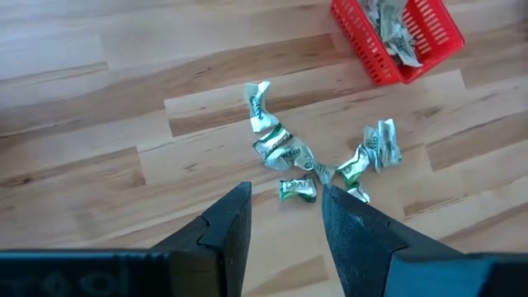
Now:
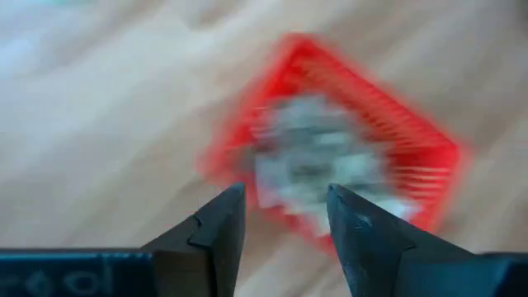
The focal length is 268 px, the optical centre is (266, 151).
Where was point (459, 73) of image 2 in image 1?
[472, 33]
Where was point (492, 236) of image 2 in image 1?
[454, 128]
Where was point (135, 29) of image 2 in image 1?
out of view
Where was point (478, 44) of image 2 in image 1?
[491, 24]
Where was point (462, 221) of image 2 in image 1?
[440, 110]
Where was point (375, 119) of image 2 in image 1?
[418, 13]
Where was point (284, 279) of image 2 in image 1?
[331, 77]
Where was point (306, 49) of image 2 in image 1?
out of view
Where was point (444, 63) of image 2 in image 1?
[466, 22]
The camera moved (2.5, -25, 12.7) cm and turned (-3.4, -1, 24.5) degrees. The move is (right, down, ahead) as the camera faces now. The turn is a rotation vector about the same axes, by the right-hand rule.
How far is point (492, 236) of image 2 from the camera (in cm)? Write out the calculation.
Match in image 1: (454, 128)
Lens distortion: small
With the camera's turn undone = (454, 128) rotated by (3.4, 1, -24.5) degrees = (433, 33)
Disparity in y = 33 - 236 = -203 px
Pixels from centre = 33 - 151 = -118 px
Depth = (focal length × move down - pixels from centre × move ahead) / disparity = (268 × (-25) - (-118) × 12.7) / (-203) = (-6700 - (-1498.6)) / (-203) = -5201.4 / (-203) = 25.6 cm
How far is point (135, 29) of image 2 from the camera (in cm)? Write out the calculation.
Match in image 1: out of view, so can't triangulate
Depth ≈ 22.1 cm
